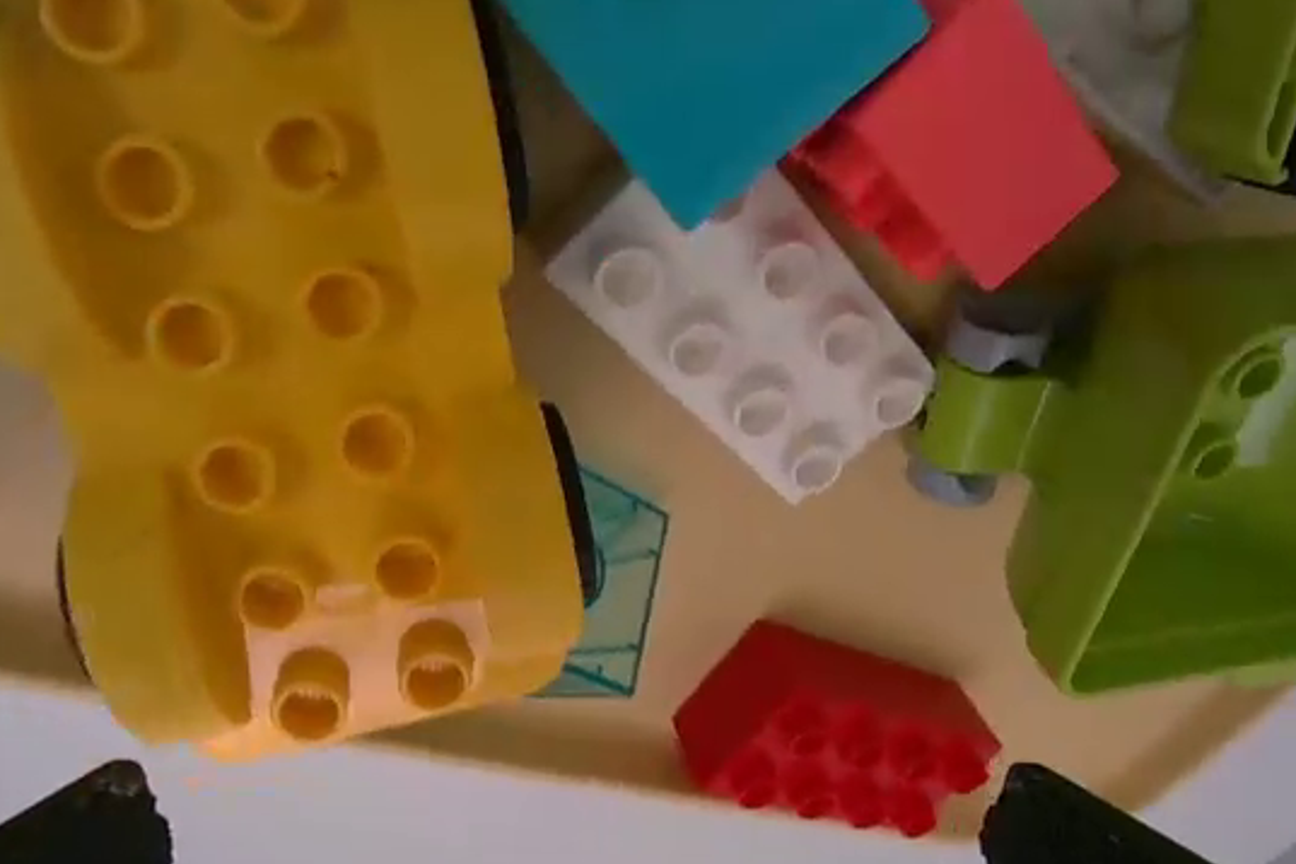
1. Rotate this picture by 180°. Which side is the red block @ (1017, 119) on relative to the white studded brick @ (737, 346), right or left?
Left
2. Sliding the teal block @ (717, 22) straight sideways in the image until it meets the red block @ (1017, 119), which direction would it travel: left or right?
Right
3. Measuring distance in pixels from the image's bottom edge, which of the smaller-looking red brick @ (848, 742) or the white studded brick @ (737, 346) is closer?
The smaller-looking red brick
4. Were the smaller-looking red brick @ (848, 742) exchanged with an item placed at the very middle of the picture, in which direction, left or right, would the item be carried?
Right
